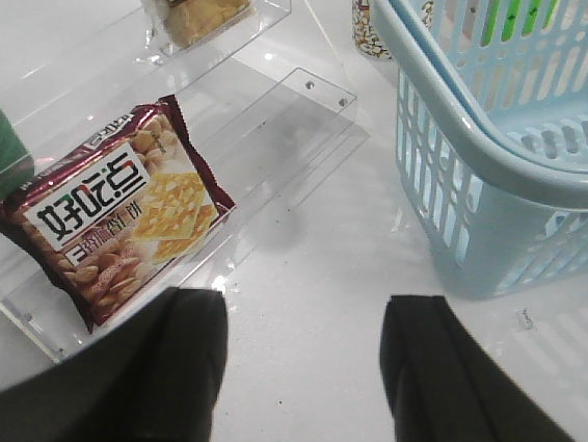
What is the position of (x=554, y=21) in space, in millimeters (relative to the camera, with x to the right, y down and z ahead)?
(220, -168, 424)

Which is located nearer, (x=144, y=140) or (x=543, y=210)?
(x=543, y=210)

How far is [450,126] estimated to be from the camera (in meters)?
0.27

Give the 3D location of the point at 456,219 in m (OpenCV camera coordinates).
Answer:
(0.115, -0.001, 0.359)

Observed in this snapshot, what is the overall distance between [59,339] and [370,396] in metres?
0.24

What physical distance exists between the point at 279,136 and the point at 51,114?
9.87 inches

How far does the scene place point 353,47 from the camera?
0.60m

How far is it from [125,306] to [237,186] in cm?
15.3

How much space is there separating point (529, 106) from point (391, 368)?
45.9cm

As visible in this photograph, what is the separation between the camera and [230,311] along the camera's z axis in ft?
1.35

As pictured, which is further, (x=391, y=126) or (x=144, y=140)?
(x=391, y=126)

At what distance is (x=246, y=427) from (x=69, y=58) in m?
0.48

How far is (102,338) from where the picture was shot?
92mm

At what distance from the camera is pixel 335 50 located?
59.7 centimetres

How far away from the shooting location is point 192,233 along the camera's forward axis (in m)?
0.42

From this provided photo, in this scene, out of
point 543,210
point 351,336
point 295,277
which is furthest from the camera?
point 295,277

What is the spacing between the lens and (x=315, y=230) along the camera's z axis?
0.45 metres

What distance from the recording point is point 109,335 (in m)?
0.09

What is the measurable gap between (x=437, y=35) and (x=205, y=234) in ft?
0.82

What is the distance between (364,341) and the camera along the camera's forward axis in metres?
0.39

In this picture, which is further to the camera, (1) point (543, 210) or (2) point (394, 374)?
(1) point (543, 210)

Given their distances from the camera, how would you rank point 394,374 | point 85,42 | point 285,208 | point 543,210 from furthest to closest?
point 85,42 → point 285,208 → point 543,210 → point 394,374

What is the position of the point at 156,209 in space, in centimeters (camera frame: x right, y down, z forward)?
(-10.2, -0.9, 38.3)
